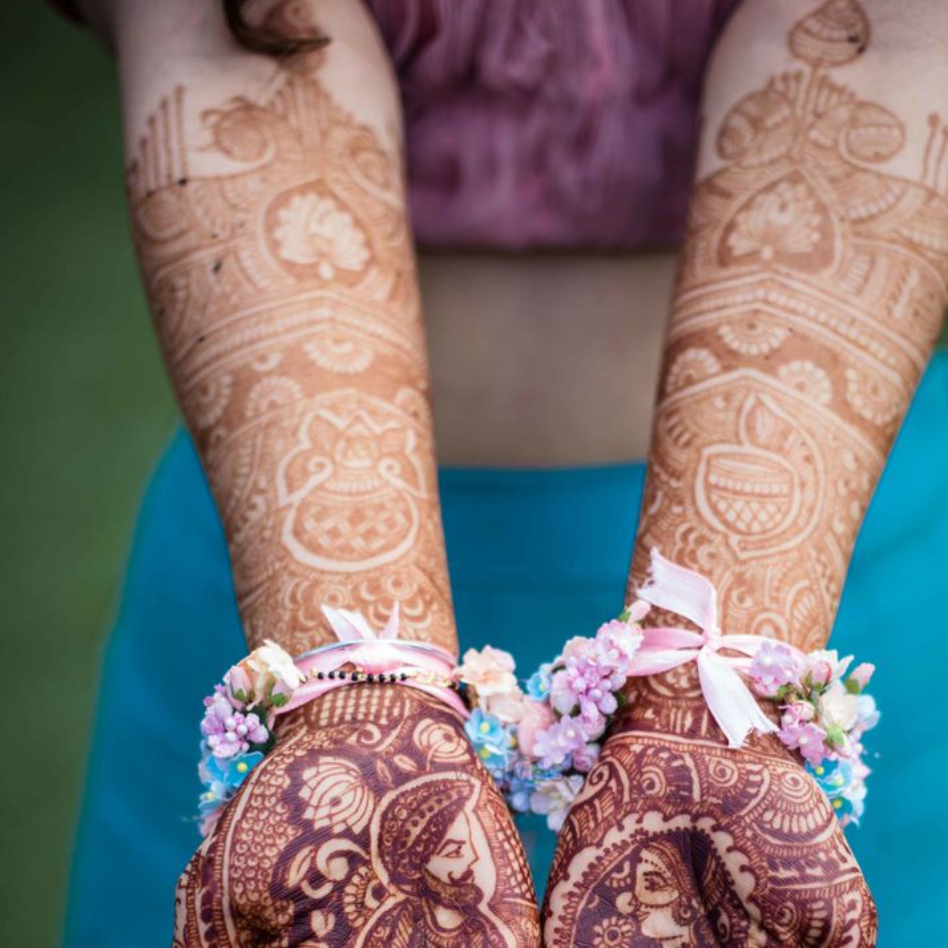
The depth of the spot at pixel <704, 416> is 61.5 centimetres.
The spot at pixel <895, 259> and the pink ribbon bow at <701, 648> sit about 13.6 centimetres from each other.
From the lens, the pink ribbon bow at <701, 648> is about 58.8 centimetres away.
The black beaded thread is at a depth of 58.5 centimetres.
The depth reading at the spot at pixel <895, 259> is 62.5 centimetres.
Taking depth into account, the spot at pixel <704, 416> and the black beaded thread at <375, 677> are 12.5 centimetres apart.
